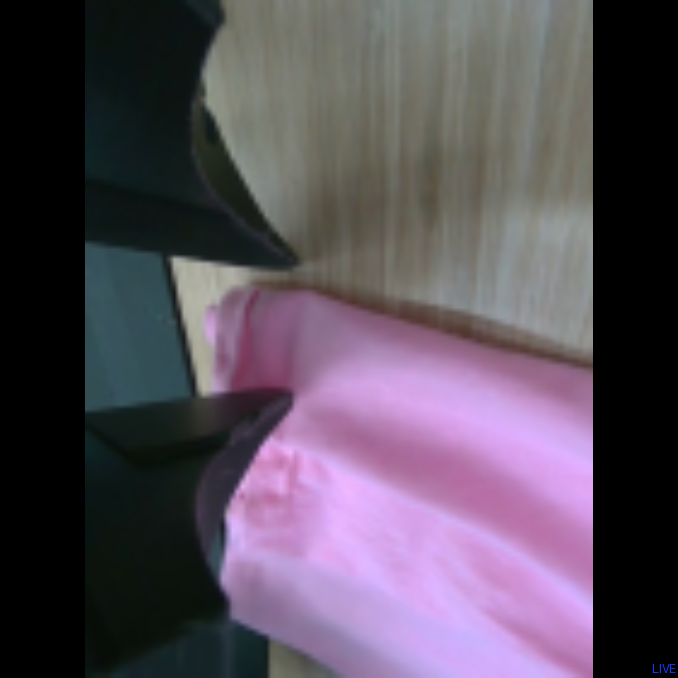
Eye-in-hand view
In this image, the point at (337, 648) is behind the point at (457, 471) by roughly 0.081 metres.
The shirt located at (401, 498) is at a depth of 0.158 metres.
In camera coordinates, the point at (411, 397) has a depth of 0.141 metres.
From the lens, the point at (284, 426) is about 0.170 metres away.
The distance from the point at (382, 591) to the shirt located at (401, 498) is 0.066 metres.
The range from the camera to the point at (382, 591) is 0.192 metres.
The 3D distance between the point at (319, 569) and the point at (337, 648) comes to 0.059 metres.
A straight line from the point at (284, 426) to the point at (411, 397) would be 0.058 metres long.
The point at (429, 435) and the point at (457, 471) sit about 0.016 metres from each other.
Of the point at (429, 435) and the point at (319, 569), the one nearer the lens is the point at (429, 435).
